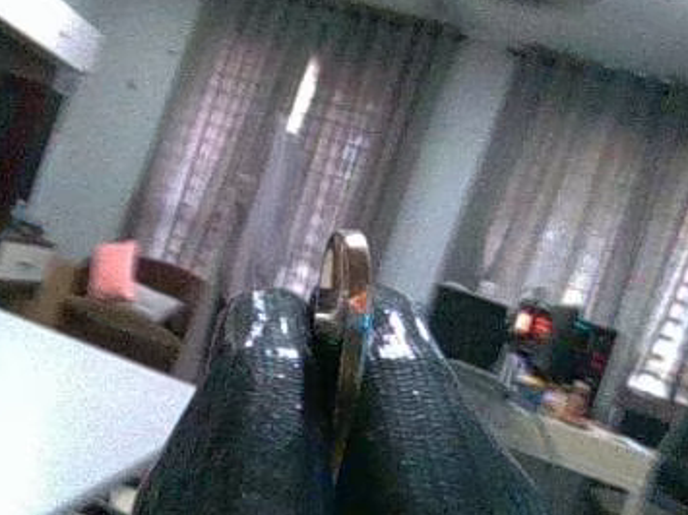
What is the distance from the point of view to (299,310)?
8.8cm

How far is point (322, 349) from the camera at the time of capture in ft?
0.26

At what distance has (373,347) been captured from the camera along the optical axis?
0.08m

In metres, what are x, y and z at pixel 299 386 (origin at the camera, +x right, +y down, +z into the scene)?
(-0.004, 0.012, 0.074)

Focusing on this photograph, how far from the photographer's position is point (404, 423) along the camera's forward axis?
69 millimetres

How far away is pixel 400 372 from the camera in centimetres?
7.5

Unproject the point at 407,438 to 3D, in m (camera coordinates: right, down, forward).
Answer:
(0.005, 0.015, 0.068)

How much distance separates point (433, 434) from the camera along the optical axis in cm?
6.8

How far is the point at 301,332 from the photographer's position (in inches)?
3.27

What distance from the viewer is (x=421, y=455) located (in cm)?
6.6

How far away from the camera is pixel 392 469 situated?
0.07 m
